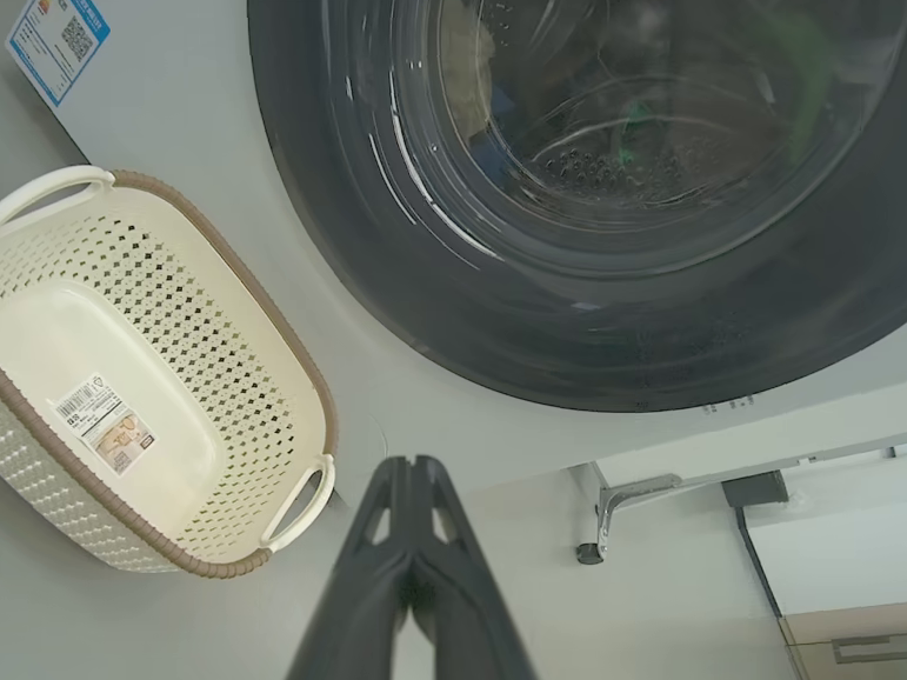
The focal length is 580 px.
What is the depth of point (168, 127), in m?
0.496
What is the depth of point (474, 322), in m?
0.462
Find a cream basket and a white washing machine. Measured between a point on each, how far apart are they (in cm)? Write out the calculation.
Cream basket: pixel (124, 378), depth ≈ 54.9 cm
White washing machine: pixel (699, 231), depth ≈ 41.5 cm
Gap in the image plane ≈ 49.3 cm
Depth gap = 54.9 − 41.5 = 13.4 cm
Distance = √(gap in the image plane² + depth gap²) = √(49.3² + 13.4²) = 51.1 cm
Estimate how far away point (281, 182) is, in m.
0.487
